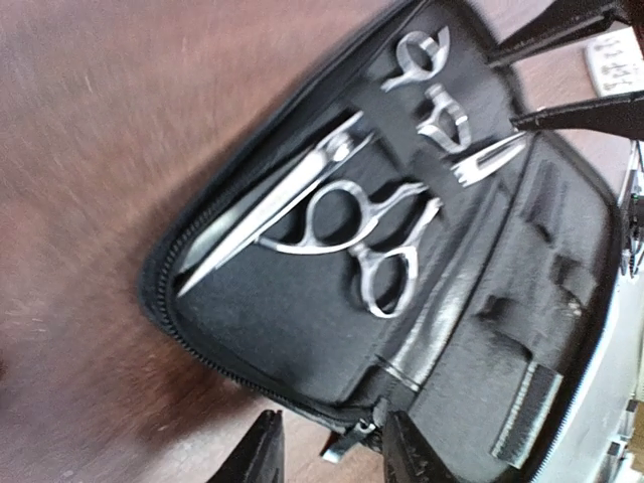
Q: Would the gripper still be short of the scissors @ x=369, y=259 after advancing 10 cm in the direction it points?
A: No
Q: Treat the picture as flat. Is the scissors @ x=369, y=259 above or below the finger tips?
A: Above
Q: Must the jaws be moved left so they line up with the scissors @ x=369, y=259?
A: No
